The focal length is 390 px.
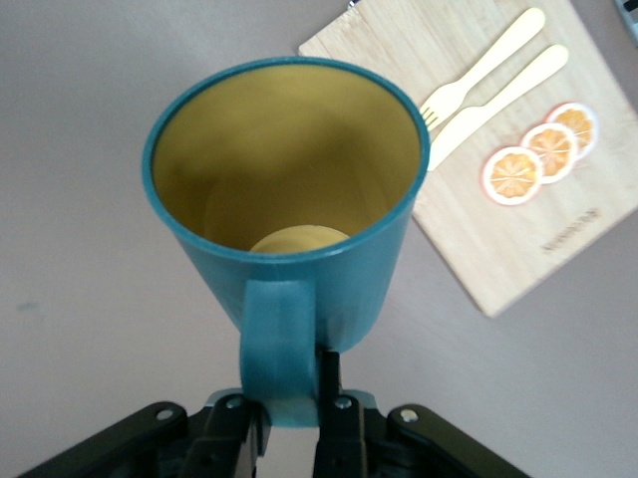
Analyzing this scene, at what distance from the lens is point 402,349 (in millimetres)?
414

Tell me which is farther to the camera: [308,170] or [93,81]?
[93,81]

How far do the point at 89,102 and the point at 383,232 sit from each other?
0.371 meters

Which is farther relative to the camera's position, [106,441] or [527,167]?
[527,167]

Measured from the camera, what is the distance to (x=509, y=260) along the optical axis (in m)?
0.398

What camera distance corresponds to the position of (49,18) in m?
0.346

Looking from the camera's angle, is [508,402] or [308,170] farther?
[508,402]

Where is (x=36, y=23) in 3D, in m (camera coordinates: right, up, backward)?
(-0.257, 0.198, -0.346)

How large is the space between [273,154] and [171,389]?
0.336 meters

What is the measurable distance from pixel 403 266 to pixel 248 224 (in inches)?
10.06

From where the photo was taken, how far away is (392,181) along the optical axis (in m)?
0.139

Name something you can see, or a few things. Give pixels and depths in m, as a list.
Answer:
- cup [289, 178]: 0.168 m

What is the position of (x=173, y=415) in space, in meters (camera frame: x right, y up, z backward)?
(-0.042, -0.049, -0.109)

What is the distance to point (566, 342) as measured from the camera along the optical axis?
0.430 m

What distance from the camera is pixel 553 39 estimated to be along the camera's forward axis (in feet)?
1.211

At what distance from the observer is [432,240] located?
1.287ft

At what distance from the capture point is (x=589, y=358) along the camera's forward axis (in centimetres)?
43.5

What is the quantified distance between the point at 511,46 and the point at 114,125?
383 mm
